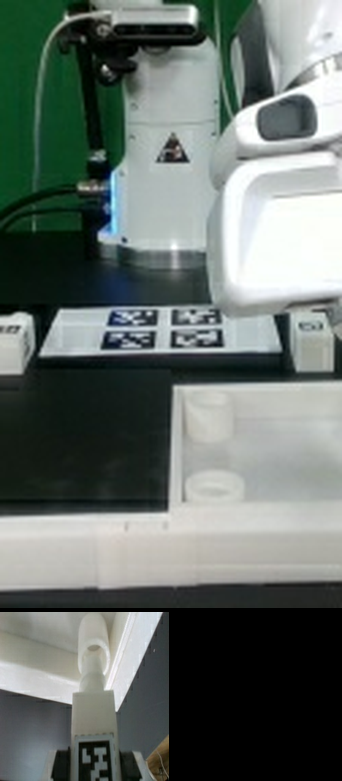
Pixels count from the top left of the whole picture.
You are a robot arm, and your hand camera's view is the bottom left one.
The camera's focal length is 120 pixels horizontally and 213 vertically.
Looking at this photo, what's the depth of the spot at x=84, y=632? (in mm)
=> Roughly 118 mm.
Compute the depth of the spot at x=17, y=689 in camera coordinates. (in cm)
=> Roughly 13.7 cm.
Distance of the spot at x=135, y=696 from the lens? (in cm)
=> Roughly 19.3 cm.
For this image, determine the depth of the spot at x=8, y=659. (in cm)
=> Roughly 12.4 cm.
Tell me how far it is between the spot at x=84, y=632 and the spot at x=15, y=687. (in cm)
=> Roughly 8.6 cm.
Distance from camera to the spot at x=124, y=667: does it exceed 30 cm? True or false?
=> False.
